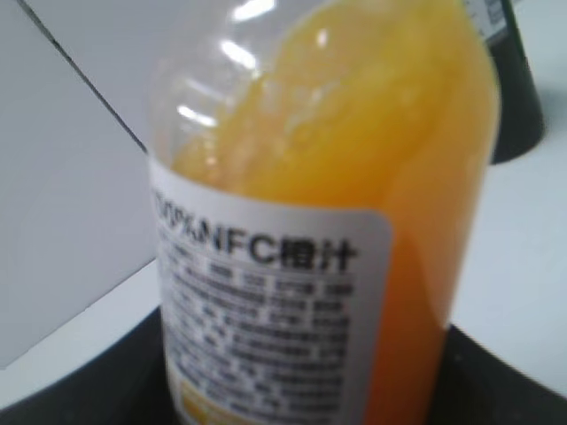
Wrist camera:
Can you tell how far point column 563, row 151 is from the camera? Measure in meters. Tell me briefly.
I'd say 0.248 metres.
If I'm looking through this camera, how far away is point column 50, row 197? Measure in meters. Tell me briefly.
0.367 metres or so.
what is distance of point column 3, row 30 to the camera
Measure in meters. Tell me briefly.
Roughly 0.317 metres.
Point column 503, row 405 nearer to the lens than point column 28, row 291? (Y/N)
Y
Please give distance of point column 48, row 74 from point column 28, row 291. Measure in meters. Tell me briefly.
0.190 metres or so.
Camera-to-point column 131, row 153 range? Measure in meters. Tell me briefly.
About 0.374 metres.
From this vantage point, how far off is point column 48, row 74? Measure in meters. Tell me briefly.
0.336 metres, roughly.
